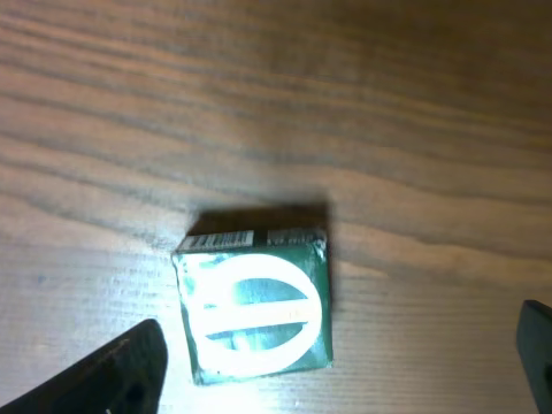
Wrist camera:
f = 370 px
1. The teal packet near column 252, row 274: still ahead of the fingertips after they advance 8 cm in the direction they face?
no
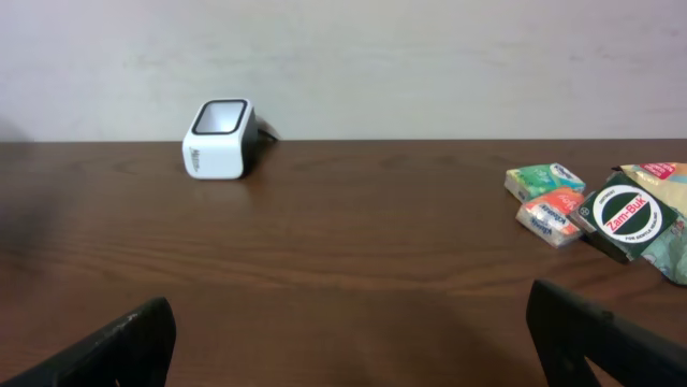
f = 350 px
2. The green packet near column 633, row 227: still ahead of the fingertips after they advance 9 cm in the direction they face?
yes
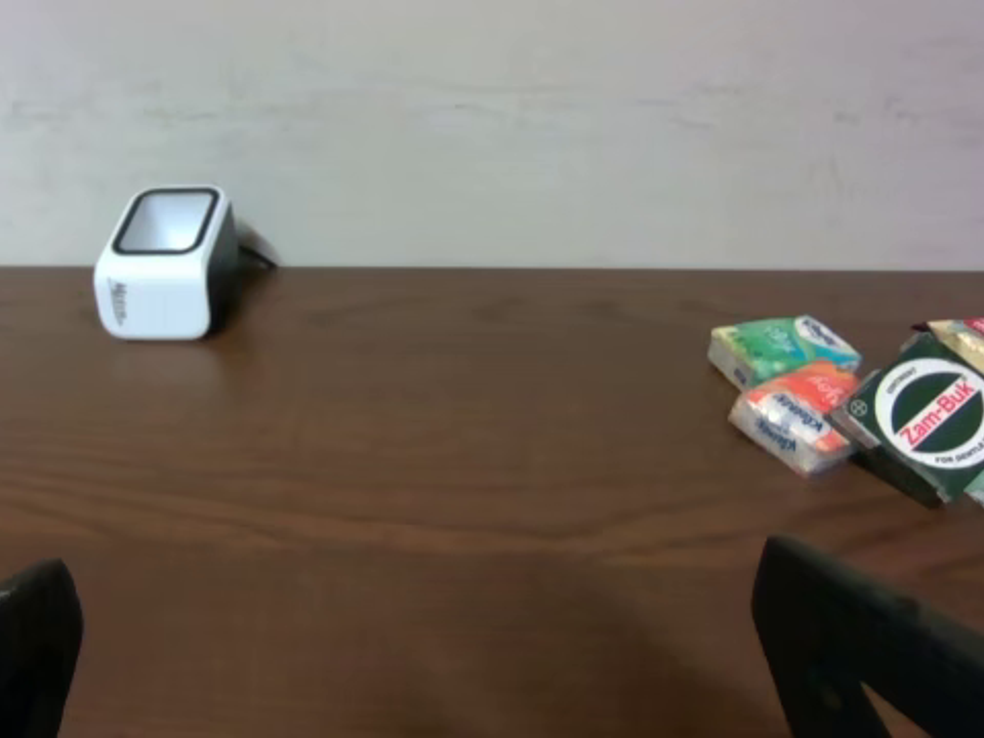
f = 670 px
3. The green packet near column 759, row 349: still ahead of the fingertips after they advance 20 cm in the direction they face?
yes
